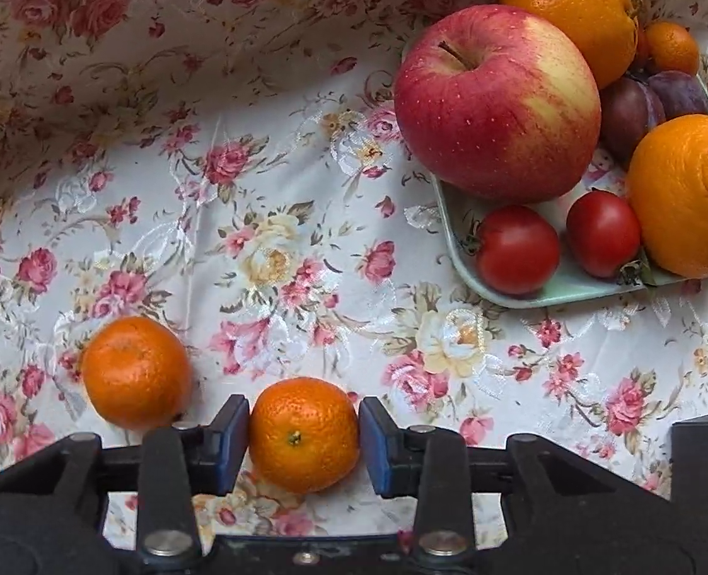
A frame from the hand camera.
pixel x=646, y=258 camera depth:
7.0 in.
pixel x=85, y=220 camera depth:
7.8 in.
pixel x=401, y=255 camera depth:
7.5 in.
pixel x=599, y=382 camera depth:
6.9 in.
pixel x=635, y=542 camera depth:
2.0 in.
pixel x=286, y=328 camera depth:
7.2 in.
